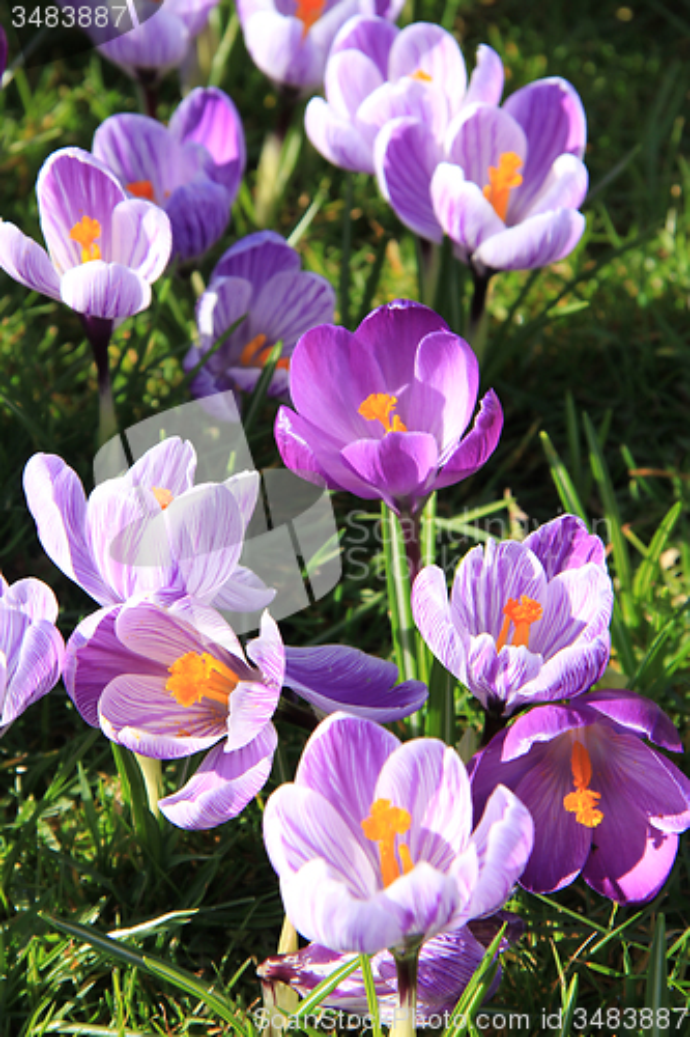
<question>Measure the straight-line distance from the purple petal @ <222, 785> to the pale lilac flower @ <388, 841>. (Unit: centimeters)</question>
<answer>Approximately 4.4 centimeters</answer>
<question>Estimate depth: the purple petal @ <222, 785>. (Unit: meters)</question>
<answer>Approximately 0.355 meters</answer>
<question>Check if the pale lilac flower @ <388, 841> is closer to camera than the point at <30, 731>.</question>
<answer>Yes</answer>
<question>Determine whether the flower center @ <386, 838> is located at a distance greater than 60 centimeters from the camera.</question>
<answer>No</answer>
